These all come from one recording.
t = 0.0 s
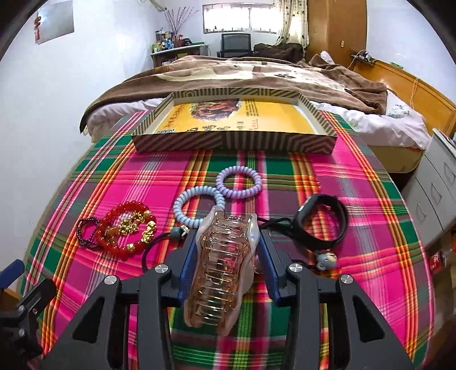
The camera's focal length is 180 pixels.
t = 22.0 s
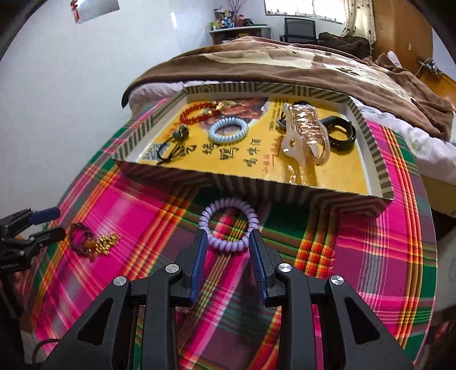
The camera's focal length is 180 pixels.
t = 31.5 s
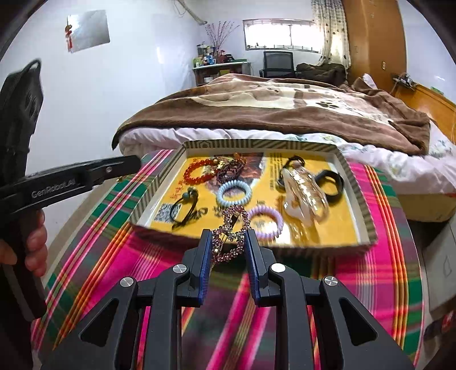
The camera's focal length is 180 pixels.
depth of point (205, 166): 341mm.
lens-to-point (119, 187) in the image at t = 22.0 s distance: 210mm.
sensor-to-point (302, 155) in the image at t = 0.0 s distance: 241mm.
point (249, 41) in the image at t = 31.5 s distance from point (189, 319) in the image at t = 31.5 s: 2974mm.
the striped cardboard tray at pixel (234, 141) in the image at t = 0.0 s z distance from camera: 240mm.
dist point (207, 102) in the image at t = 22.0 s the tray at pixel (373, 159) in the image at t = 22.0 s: 302mm.
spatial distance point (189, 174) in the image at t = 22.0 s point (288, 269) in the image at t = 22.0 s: 121mm.
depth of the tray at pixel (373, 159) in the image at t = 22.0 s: 147mm.
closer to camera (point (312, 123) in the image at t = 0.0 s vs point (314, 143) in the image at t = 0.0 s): Point (314, 143) in the image at t = 0.0 s.
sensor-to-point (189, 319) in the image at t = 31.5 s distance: 145mm.
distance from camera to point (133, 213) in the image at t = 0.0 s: 181mm.
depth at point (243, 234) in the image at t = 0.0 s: 110mm.
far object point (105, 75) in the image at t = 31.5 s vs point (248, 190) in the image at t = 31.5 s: Point (105, 75) in the image at t = 31.5 s.
